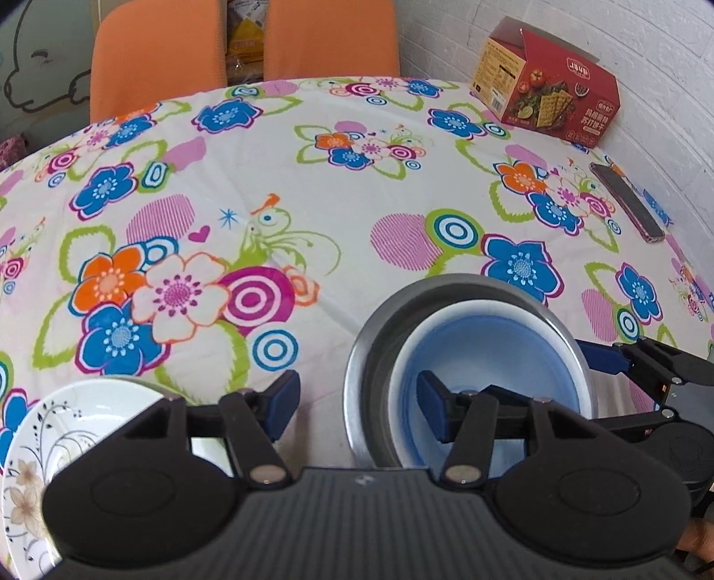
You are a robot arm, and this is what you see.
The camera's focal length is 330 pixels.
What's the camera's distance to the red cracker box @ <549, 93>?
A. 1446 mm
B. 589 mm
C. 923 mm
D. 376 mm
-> D. 376 mm
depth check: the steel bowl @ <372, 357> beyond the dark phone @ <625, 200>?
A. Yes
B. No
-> B. No
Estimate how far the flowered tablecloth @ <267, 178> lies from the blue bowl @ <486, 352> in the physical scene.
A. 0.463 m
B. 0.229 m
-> B. 0.229 m
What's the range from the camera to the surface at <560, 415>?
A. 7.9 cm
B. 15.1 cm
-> A. 7.9 cm
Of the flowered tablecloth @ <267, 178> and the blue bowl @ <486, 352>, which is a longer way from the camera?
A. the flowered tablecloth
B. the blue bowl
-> A. the flowered tablecloth
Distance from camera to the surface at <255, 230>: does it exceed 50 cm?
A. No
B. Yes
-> A. No
